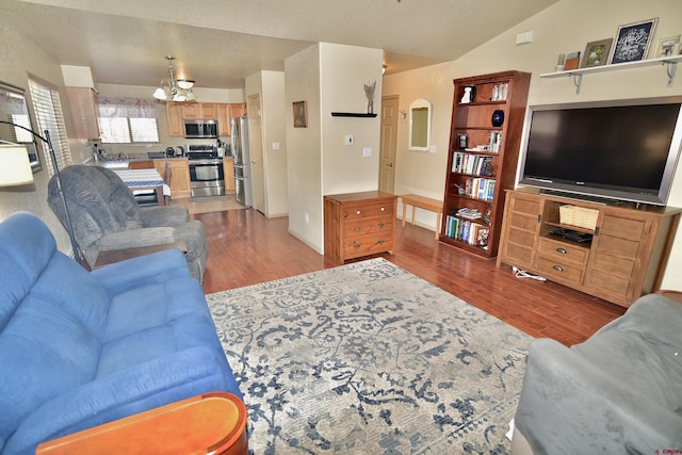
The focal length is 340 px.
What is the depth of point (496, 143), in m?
3.877
